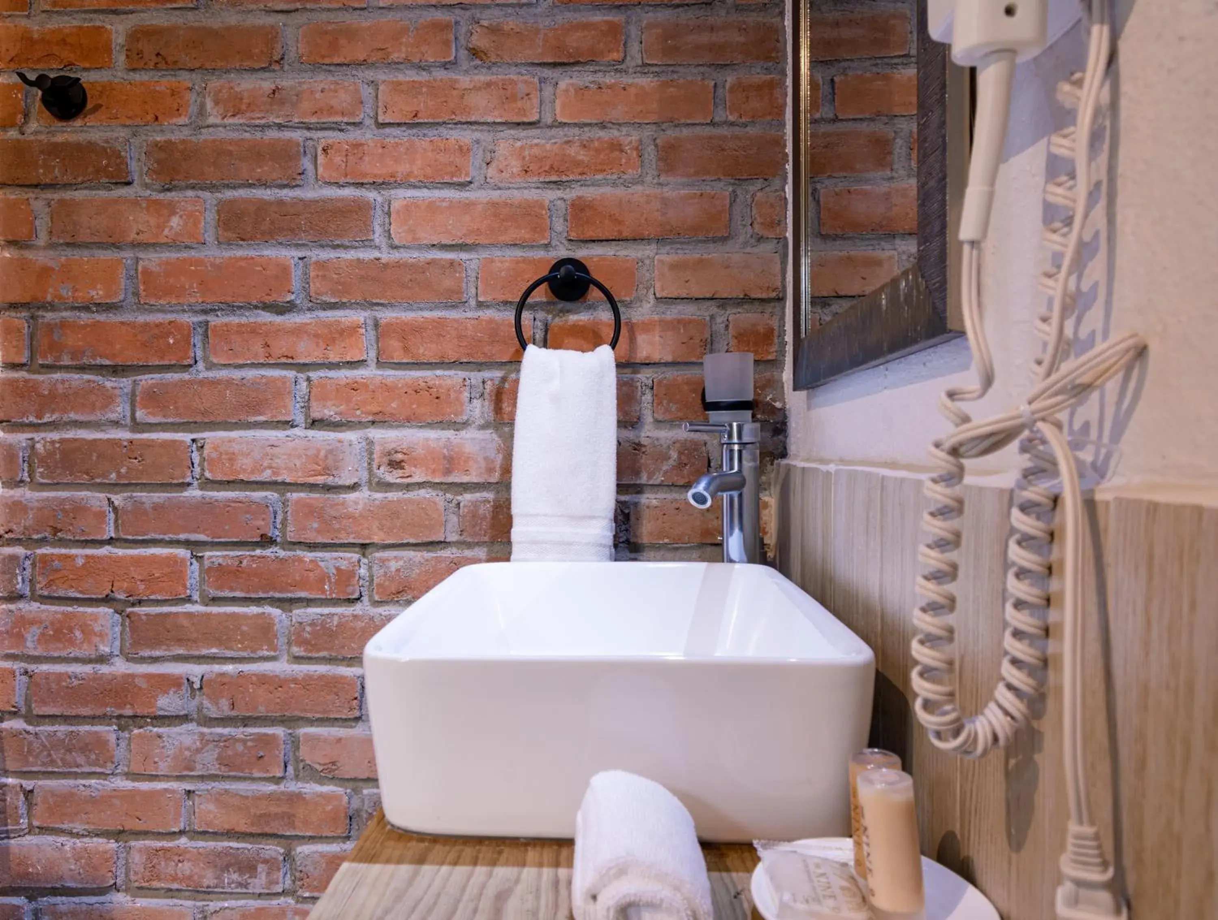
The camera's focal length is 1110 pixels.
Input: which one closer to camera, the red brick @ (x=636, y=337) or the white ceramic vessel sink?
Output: white ceramic vessel sink
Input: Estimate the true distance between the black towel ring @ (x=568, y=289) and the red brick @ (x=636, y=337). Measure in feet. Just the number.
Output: 0.4
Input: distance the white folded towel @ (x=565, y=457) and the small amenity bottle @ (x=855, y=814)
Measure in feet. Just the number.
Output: 2.7
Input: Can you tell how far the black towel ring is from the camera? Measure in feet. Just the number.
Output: 5.3
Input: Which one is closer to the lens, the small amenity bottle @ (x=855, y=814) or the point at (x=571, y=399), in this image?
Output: small amenity bottle @ (x=855, y=814)
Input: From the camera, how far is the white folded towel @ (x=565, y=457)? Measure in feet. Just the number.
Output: 5.0
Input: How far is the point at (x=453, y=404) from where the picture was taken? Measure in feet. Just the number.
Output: 5.4
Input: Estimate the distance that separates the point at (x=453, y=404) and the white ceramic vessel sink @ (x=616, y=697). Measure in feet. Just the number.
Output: 2.8
